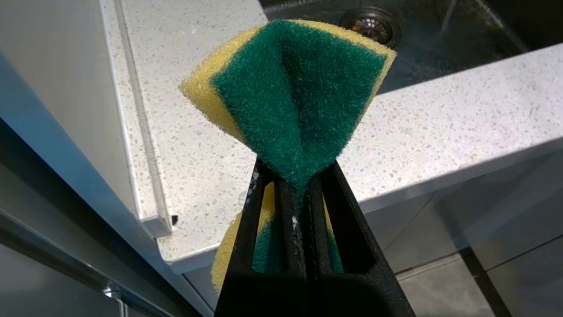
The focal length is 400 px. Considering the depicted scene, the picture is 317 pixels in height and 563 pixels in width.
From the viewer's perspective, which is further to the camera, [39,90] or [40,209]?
[40,209]

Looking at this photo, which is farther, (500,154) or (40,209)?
(500,154)

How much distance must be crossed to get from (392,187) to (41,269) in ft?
0.90

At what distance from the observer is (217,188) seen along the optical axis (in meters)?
0.34

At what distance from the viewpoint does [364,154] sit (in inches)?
14.41

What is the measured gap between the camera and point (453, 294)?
1.16 meters

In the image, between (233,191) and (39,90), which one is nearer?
(39,90)

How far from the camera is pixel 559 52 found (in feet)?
1.43

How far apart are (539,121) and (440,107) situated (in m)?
0.09

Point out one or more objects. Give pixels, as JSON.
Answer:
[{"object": "green-and-yellow sponge", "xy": [296, 89]}]

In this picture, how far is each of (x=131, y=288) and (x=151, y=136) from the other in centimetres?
14.0

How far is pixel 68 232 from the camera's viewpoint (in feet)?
0.81

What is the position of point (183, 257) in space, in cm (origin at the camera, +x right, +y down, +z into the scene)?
(-8.0, 8.0, 31.6)

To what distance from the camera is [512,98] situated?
40.3 cm

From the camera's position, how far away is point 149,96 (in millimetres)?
389

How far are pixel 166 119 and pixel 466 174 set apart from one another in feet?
0.95

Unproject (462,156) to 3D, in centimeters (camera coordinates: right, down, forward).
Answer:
(16.5, -0.2, 36.9)

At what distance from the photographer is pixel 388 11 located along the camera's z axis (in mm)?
789
